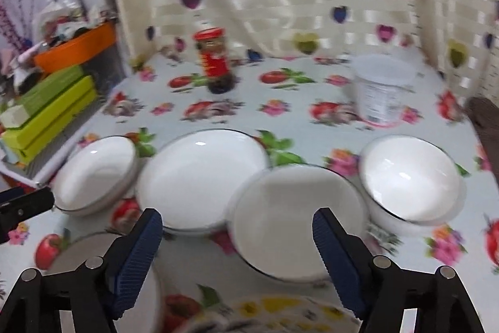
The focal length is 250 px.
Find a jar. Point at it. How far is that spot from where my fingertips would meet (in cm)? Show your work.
Where the fingertips would meet: at (237, 214), depth ≈ 12.9 cm
Jar: at (210, 40), depth ≈ 45.3 cm
Ahead = object depth - fingertip depth = 45.3 - 12.9 = 32.4 cm
Right of the fingertips ≈ -5.0 cm
Down from the fingertips ≈ -24.3 cm
Straight-line distance = √(ahead² + right² + down²) = √(32.4² + (-5.0)² + (-24.3)²) = 40.8 cm
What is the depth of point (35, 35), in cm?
55.3
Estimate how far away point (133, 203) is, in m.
0.325
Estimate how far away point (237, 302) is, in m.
0.158
